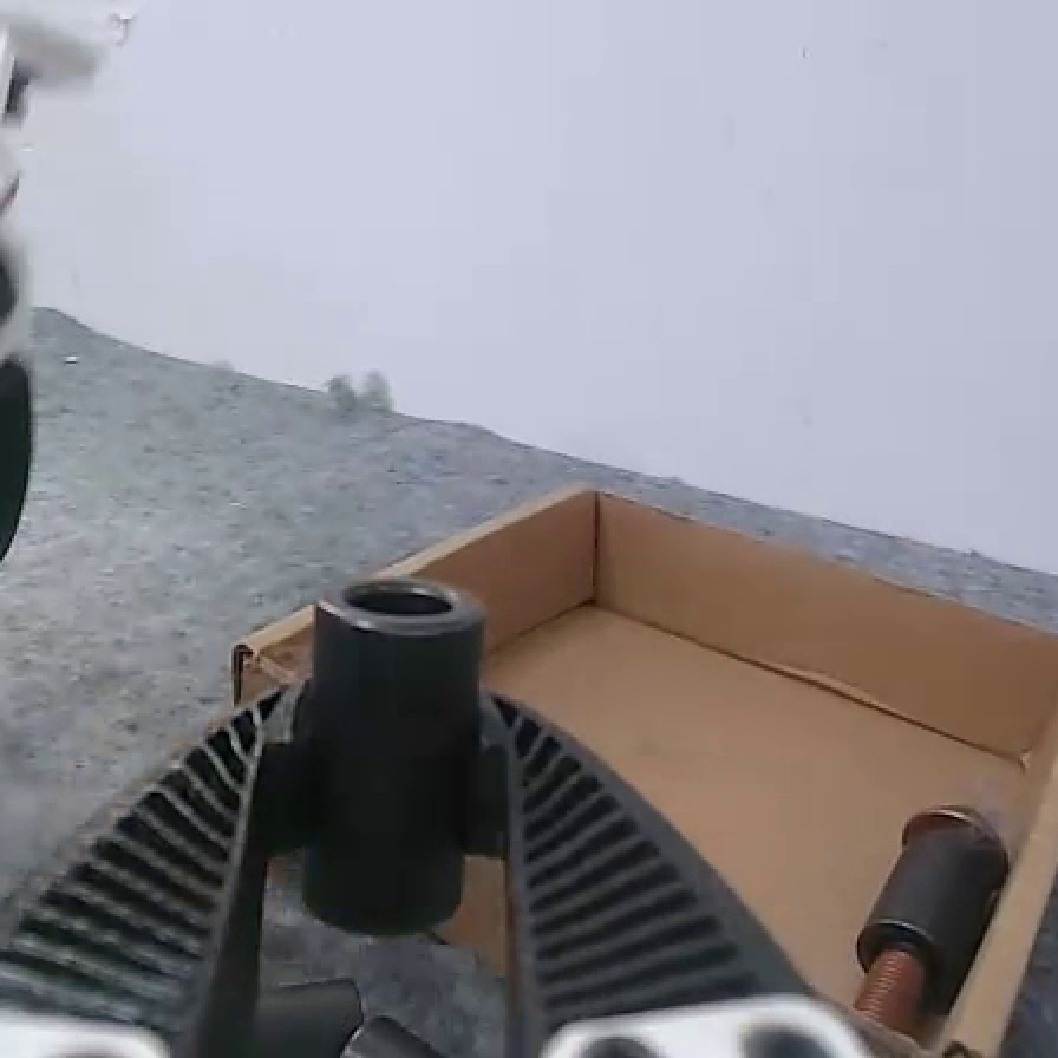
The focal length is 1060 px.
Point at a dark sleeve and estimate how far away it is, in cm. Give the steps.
Position in the image: (390, 811)
Edges: (383, 577), (383, 934)
Size in the image = 934 − 577 = 357 px
Real size ≈ 3.8 cm
Distance = focal length × real size / size in the image = 1060 × 3.8 / 357 = 11.3 cm
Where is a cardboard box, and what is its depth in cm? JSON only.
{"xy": [813, 610], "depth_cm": 30.7}
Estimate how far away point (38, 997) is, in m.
0.074
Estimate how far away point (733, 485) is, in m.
0.457
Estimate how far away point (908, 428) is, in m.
0.410
